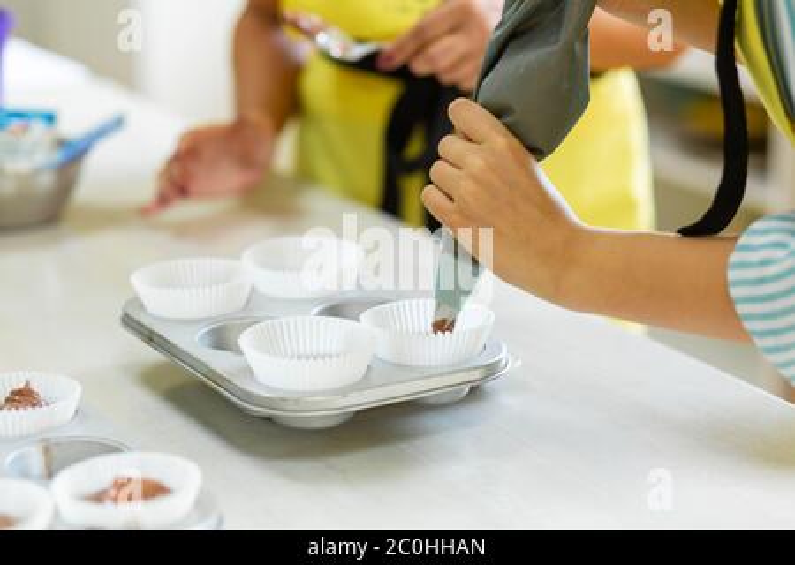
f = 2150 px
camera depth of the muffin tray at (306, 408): 121.7 cm
